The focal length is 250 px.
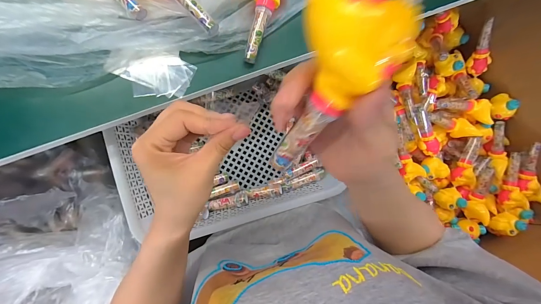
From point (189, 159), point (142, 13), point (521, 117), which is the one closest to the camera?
point (189, 159)

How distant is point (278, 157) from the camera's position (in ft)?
0.678

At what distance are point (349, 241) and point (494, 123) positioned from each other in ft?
1.967

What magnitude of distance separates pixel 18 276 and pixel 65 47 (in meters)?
0.449

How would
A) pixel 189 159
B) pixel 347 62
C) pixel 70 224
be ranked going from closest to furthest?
pixel 347 62, pixel 189 159, pixel 70 224

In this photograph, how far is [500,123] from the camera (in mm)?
622

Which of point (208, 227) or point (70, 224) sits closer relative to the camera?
point (208, 227)

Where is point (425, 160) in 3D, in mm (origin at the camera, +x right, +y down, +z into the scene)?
(396, 23, 650)

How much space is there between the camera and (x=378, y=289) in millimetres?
207

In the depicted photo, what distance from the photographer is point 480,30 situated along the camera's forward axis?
601 mm

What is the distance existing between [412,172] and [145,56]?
0.616 m

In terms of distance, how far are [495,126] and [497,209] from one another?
22.7 centimetres

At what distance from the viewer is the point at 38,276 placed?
481mm

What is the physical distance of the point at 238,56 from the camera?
14.12 inches

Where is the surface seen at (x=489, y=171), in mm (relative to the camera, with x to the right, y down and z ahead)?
(529, 47, 614)

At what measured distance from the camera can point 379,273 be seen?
223 millimetres

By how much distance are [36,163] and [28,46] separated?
0.376m

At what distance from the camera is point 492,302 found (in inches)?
8.31

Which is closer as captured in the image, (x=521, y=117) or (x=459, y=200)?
(x=459, y=200)

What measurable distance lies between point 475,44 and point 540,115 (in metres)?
0.331

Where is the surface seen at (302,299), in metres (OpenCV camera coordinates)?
(0.027, 0.125, 0.214)

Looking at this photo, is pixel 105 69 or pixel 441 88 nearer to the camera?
pixel 105 69

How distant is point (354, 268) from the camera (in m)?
0.227
